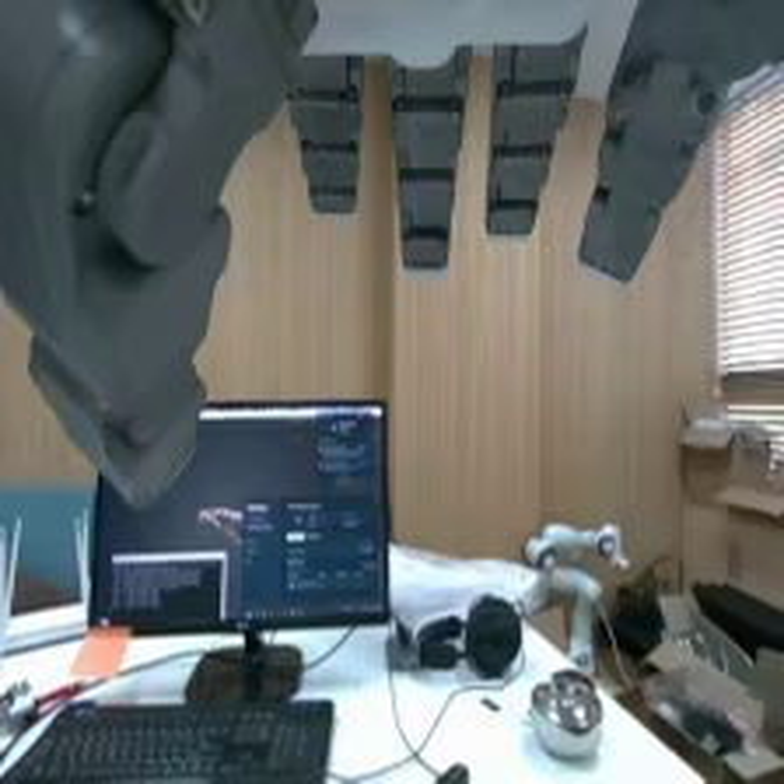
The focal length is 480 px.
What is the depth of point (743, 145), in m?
3.053
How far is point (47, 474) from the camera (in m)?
2.359
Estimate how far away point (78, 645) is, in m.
1.053
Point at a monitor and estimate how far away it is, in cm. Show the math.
Pixel: (278, 519)
Opposite edges: (96, 518), (386, 518)
Size in pixels = 386 − 96 = 290 px
Physical size ≈ 54.5 cm
Distance from the camera = focal length × physical size / size in pixels = 480 × 54.5 / 290 = 90.2 cm
